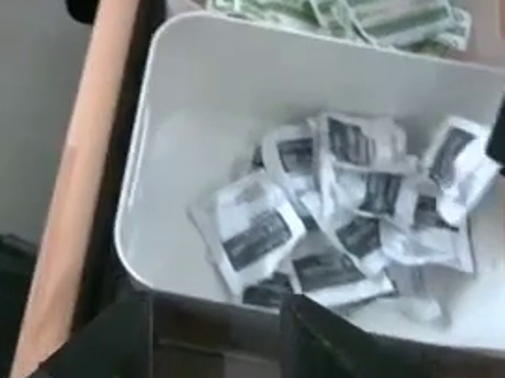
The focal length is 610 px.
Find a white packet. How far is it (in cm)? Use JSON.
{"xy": [248, 222], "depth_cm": 32.3}
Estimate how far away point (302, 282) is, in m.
0.314
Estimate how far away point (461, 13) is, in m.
0.371
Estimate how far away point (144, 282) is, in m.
0.245
